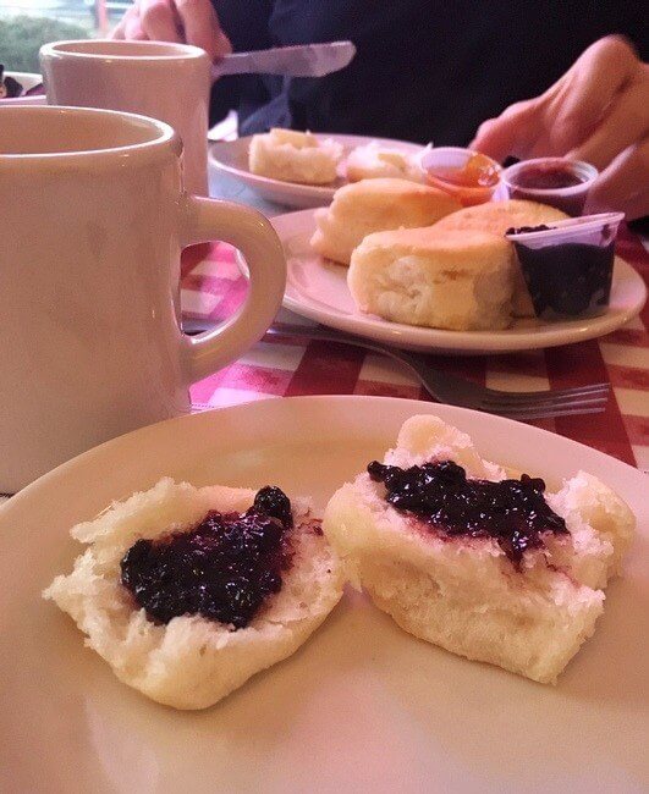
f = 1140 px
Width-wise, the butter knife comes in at 0.020 metres.
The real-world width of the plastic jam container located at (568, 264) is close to 0.061 metres.
